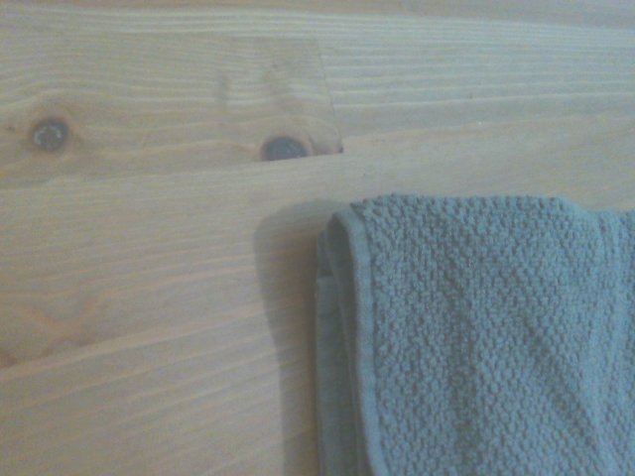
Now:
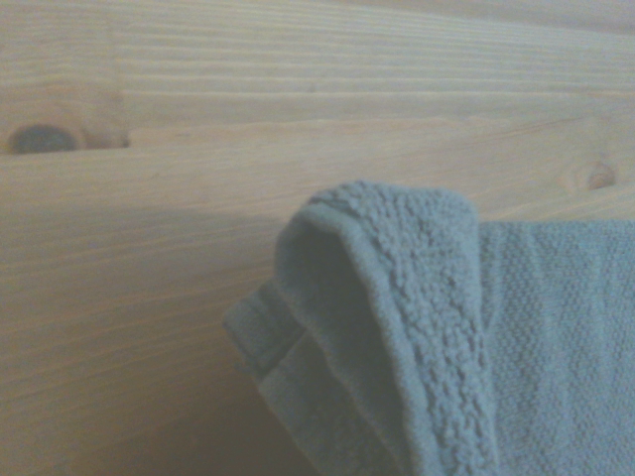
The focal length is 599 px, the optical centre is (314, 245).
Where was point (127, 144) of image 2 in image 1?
[341, 150]
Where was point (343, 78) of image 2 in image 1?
[494, 85]
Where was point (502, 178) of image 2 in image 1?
[629, 170]
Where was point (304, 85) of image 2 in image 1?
[464, 93]
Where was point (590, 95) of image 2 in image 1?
out of view
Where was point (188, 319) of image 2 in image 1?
hidden
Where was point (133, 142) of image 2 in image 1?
[345, 148]
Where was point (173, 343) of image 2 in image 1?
hidden
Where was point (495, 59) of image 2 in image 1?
[610, 63]
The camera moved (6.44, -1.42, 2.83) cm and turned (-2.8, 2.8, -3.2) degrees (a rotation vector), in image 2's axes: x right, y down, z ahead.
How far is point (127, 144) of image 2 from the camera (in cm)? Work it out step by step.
Same point in image 1: (341, 150)
Lens distortion: small
Corrected for the turn = (341, 150) rotated by (2.8, -2.8, 3.2) degrees = (318, 121)
Parallax in x = 318 - 127 = 191 px
Pixels from centre = 318 - 314 = 4 px
Depth = (focal length * move right - pixels from centre * move ahead) / parallax = (599 * 6.44 - 4 * 2.83) / 191 = (3857.56 - 11.32) / 191 = 3846.24 / 191 = 20.1 cm
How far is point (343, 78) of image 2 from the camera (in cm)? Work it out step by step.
Same point in image 1: (494, 85)
Lens distortion: small
Corrected for the turn = (494, 85) rotated by (2.8, -2.8, 3.2) degrees = (474, 65)
Parallax in x = 474 - 343 = 131 px
Pixels from centre = 474 - 314 = 160 px
Depth = (focal length * move right - pixels from centre * move ahead) / parallax = (599 * 6.44 - 160 * 2.83) / 131 = (3857.56 - 452.8) / 131 = 3404.76 / 131 = 26.0 cm
